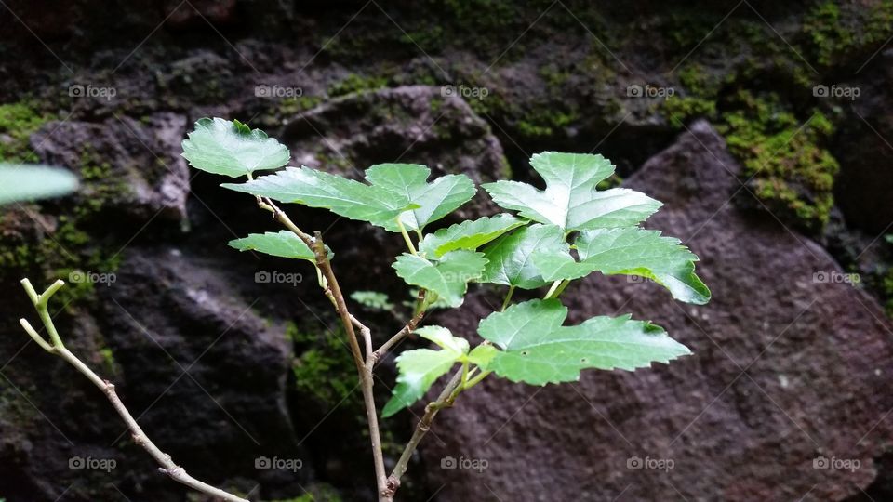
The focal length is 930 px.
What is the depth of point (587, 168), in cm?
47.3
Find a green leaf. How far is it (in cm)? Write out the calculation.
Position in the image: (570, 344)
Edge pixels: (479, 333), (689, 351)
Size in the image = √((689 − 479)² + (351 − 333)²) = 211 px
True size ≈ 8.7 cm
Depth = focal length × true size / size in the image = 930 × 8.7 / 211 = 38.3 cm
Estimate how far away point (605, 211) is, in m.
0.445
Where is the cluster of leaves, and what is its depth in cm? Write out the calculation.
Position in the image: (481, 256)
Edge pixels: (187, 159), (704, 300)
Size in the image = √((704 − 187)² + (300 − 159)²) = 536 px
True size ≈ 24.2 cm
Depth = focal length × true size / size in the image = 930 × 24.2 / 536 = 42.0 cm
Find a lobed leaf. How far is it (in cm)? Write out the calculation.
Position in the image: (371, 195)
Edge pixels: (224, 186), (470, 199)
Size in the image = √((470 − 224)² + (199 − 186)²) = 246 px
True size ≈ 11.1 cm
Depth = focal length × true size / size in the image = 930 × 11.1 / 246 = 42.0 cm
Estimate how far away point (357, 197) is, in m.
0.411
